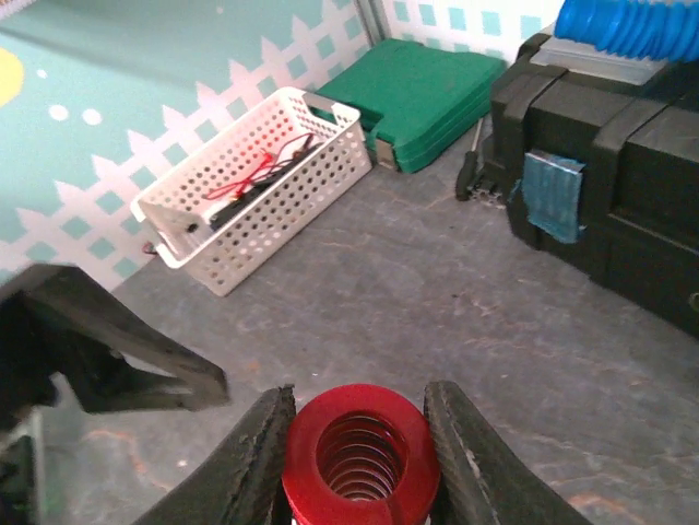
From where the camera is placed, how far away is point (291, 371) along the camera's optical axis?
1.415 feet

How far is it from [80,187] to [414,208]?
1.533 feet

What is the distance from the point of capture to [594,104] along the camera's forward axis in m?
0.259

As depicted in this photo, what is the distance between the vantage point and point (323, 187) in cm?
54.6

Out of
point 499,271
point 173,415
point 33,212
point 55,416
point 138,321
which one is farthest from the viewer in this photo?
point 33,212

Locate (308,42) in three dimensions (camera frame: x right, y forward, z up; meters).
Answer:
(-0.060, 0.674, 0.349)

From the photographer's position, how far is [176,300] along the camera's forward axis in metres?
0.563

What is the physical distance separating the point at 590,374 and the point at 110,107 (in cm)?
63.6

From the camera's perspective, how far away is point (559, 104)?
274 mm

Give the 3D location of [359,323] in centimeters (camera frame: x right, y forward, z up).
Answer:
(1.4, 43.7, -6.4)

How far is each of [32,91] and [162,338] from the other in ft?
1.781

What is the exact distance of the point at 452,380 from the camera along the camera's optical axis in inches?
14.37

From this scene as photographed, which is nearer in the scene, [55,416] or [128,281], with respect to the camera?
[55,416]

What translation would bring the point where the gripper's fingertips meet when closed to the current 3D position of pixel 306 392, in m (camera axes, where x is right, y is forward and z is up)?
(-0.040, 0.314, -0.094)

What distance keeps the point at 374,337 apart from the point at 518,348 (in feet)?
0.437

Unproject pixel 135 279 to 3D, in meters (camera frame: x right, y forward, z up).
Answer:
(-0.313, 0.628, -0.028)

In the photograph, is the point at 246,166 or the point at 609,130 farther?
the point at 246,166

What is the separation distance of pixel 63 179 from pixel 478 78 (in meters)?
0.568

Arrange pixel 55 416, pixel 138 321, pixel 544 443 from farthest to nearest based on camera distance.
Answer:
pixel 55 416, pixel 544 443, pixel 138 321

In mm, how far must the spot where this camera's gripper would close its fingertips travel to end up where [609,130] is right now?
244

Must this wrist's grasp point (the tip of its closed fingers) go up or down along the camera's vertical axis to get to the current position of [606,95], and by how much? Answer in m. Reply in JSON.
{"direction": "up", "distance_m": 0.134}

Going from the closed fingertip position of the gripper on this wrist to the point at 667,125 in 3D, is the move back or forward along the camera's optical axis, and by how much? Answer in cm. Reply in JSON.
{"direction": "forward", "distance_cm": 13.4}

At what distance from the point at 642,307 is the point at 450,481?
34.7 centimetres

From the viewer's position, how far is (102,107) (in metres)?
0.563

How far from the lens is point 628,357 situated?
1.061 ft

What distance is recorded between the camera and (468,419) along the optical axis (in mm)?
70
